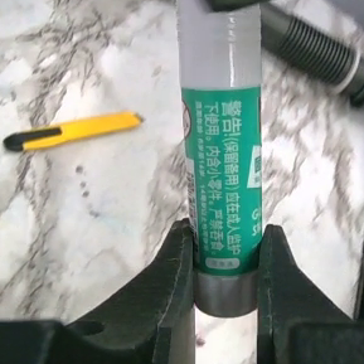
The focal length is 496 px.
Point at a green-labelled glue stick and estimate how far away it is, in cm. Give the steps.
Pixel: (223, 168)
Edge pixels: (186, 157), (261, 155)
Span in the image = √((261 − 186)² + (157 − 155)²) = 75 px
Real span ≈ 1.8 cm
Depth = focal length × real span ÷ span in the image = 496 × 1.8 ÷ 75 = 11.9 cm
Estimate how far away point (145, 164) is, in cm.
40.2
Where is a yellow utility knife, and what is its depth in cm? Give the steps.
Pixel: (73, 131)
Edge pixels: (4, 146), (141, 117)
Span in the image = √((141 − 4)² + (146 − 117)²) = 140 px
Real span ≈ 10.6 cm
Depth = focal length × real span ÷ span in the image = 496 × 10.6 ÷ 140 = 37.6 cm
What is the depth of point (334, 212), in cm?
49.8
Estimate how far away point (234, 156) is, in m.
0.118
